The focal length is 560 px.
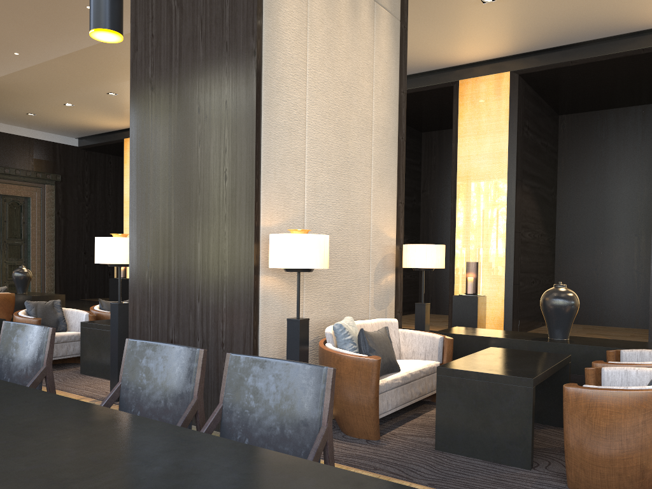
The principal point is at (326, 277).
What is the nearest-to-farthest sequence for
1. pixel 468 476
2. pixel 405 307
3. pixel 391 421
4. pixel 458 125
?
1. pixel 468 476
2. pixel 391 421
3. pixel 458 125
4. pixel 405 307

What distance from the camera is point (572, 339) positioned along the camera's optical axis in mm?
4819

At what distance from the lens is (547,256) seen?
10.8 metres

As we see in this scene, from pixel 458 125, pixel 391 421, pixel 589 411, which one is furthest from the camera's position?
pixel 458 125

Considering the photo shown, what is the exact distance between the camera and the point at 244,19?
3.60m

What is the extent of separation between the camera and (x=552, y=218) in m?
11.0

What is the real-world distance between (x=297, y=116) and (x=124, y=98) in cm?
876

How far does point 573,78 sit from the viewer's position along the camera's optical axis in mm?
8964

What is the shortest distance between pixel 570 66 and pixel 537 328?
445 centimetres

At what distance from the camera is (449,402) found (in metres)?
3.42

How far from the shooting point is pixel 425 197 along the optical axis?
12.8m

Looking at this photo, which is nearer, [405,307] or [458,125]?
[458,125]

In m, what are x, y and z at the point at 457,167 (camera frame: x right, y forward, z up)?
(2.18, 9.34, 1.82)

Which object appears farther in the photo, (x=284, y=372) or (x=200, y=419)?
(x=200, y=419)

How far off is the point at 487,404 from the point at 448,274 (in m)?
9.45

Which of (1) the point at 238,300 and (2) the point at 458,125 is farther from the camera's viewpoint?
(2) the point at 458,125

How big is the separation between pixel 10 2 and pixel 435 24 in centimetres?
533

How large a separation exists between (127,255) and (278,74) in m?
1.82

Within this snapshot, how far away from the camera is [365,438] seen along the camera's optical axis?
3.66 metres

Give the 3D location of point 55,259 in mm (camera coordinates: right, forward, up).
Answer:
(-7172, 14956, 489)

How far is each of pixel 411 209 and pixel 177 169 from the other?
29.7ft

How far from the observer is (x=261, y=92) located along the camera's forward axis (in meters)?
3.64

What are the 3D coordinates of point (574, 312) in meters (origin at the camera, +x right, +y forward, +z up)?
(2.08, 4.72, -0.29)
